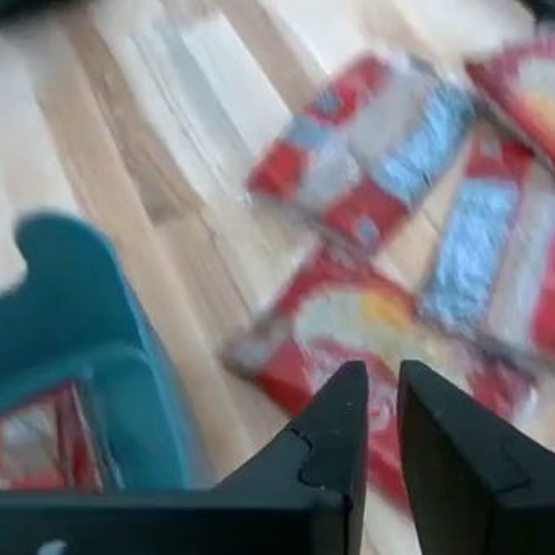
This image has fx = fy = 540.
Along the gripper's pointing direction, the packet seen at <511, 293> lies ahead of the fingertips by 20.1 cm.
In camera coordinates, the red popcorn bag seen at <357, 158> has a depth of 38.9 cm.
The off-center distance of the packet seen at <511, 293> from the gripper centerline is 9.4 cm to the right.
Looking through the wrist camera, the vertical separation between the gripper's forward line and the red popcorn bag seen at <357, 158> is 1.1 cm up.
